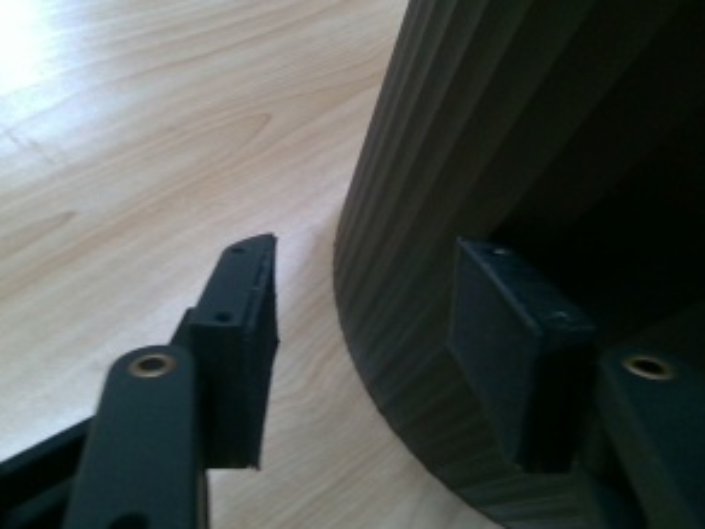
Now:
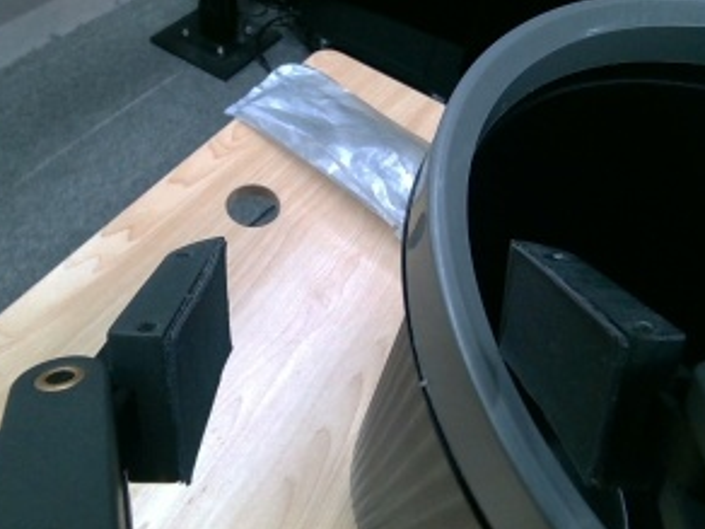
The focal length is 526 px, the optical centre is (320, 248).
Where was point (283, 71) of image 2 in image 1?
out of view
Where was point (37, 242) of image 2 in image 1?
hidden
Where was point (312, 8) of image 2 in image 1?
out of view
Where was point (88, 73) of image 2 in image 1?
out of view
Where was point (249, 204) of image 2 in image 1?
out of view
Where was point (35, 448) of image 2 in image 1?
on the gripper
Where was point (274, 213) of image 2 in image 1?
out of view
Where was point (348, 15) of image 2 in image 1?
out of view
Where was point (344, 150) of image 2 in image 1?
out of view
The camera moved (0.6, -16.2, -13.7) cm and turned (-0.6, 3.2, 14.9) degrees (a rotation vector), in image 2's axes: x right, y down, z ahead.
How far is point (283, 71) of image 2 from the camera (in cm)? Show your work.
Same point in image 1: out of view, so can't triangulate
Estimated depth ≈ 57.4 cm
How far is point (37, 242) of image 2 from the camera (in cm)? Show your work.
Same point in image 1: hidden, so can't triangulate
Estimated depth ≈ 117.8 cm
